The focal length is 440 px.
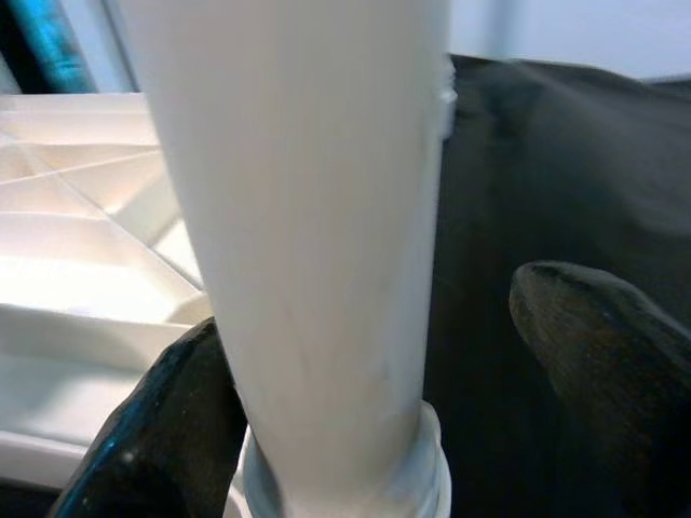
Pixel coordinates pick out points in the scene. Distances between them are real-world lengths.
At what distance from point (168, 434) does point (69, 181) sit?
0.29 meters

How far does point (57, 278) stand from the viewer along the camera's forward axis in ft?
0.81

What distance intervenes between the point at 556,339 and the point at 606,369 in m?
0.01

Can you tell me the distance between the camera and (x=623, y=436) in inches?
2.52

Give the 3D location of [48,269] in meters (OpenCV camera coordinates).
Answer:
(-0.174, 0.009, 0.251)

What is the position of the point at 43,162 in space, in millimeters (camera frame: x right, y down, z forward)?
(-226, -68, 321)

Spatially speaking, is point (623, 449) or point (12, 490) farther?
point (12, 490)

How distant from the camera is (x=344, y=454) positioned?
0.07m

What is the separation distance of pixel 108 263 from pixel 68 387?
0.269 feet

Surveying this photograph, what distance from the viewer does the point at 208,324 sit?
7.6 cm

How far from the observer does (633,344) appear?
65 mm

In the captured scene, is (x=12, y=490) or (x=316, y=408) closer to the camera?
(x=316, y=408)

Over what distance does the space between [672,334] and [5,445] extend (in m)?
0.20

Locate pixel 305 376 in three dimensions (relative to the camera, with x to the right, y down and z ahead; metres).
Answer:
(-0.006, 0.017, 0.060)

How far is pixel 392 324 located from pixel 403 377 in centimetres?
1.1

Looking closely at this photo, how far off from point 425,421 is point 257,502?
0.109ft

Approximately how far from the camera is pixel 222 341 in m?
0.06

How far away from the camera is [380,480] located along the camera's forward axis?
7.2cm

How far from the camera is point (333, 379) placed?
0.201 feet

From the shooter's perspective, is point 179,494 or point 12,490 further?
point 12,490

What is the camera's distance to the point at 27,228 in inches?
10.08
